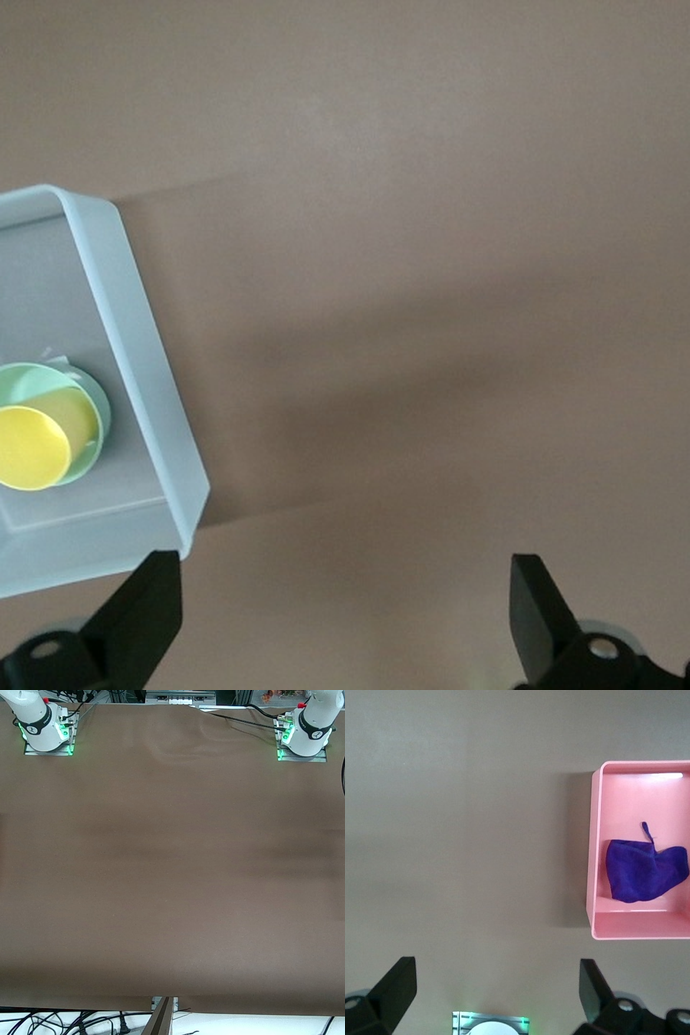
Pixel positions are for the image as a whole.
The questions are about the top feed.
How far away is the cup at 24,446 from the hand's fingertips? Round it. Tell me briefly. 17 inches.
